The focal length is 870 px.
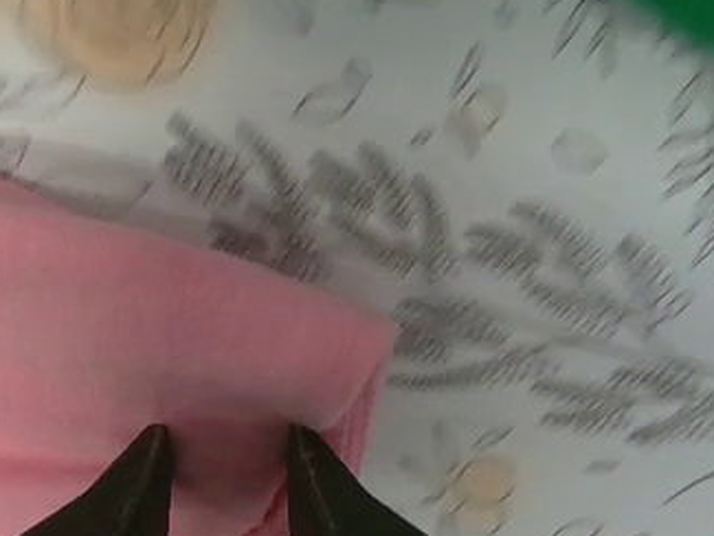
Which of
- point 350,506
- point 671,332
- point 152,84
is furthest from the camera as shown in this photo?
point 671,332

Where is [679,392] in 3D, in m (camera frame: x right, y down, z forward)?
(0.056, 0.022, 0.158)

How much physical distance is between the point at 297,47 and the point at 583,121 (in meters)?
0.04

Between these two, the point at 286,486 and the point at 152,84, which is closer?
the point at 152,84

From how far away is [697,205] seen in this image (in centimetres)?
14.6

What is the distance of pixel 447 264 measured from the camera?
145mm

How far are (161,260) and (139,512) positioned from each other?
0.05 metres

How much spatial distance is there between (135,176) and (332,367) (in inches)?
1.75

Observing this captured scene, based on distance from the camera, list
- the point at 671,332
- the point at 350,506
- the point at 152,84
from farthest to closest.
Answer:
the point at 671,332 → the point at 152,84 → the point at 350,506

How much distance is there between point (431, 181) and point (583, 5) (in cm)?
3.3

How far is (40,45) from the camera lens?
0.13 metres

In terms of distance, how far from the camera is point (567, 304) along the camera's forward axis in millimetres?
150

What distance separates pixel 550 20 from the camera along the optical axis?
133 mm

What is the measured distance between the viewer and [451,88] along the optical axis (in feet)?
0.44

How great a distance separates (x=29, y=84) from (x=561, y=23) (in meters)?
0.08

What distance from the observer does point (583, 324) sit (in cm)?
15.1

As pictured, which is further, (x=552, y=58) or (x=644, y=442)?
(x=644, y=442)

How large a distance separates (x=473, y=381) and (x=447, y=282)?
0.02 metres

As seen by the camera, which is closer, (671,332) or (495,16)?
(495,16)

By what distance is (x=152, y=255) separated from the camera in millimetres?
137

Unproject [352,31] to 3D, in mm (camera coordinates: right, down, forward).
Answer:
(-1, -35, 131)

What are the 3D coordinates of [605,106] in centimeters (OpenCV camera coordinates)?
(3.7, -2.4, 13.9)

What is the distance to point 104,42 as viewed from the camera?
127 mm
